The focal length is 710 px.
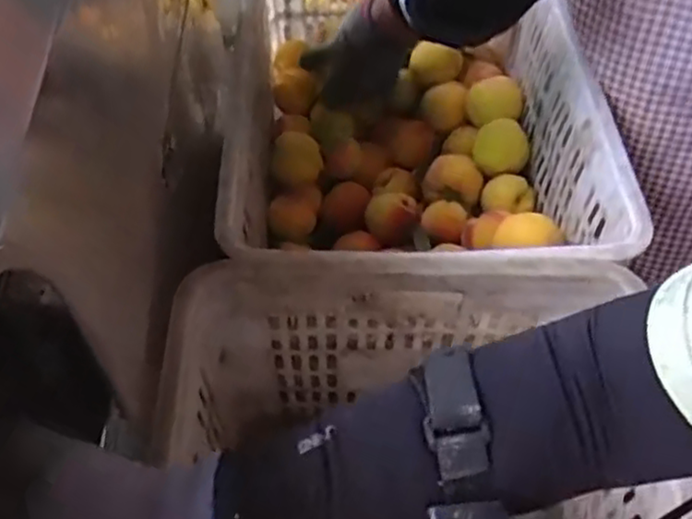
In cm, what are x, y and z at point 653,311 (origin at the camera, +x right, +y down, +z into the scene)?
(12.5, 2.1, 30.0)

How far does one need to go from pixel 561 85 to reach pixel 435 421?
1.821 feet

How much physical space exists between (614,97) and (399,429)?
0.537 metres

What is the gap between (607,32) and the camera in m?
0.721

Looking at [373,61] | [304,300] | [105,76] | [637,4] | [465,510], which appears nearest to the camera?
[465,510]

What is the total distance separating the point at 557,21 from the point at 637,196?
0.822 feet

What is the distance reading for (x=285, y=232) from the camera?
33.58 inches

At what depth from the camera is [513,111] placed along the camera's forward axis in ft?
2.924

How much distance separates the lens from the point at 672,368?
288 millimetres

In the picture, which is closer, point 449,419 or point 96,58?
point 449,419

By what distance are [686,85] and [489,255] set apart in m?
0.290

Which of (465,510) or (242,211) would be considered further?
(242,211)

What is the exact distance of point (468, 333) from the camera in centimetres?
63.5

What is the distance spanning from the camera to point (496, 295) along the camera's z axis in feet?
1.895

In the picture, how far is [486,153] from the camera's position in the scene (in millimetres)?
864

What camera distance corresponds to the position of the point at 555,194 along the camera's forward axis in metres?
0.781

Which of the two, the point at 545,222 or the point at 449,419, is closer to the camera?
the point at 449,419

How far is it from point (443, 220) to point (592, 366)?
49.6 cm

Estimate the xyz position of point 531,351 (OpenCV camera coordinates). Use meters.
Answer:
(0.085, 0.042, 0.334)

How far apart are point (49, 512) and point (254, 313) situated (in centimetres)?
33.6

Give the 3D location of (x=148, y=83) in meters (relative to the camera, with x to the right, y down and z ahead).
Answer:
(-0.222, -0.197, 0.774)

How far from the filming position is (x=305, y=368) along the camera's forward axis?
676mm

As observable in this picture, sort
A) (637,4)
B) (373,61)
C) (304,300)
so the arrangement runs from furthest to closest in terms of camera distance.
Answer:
(373,61) > (637,4) > (304,300)
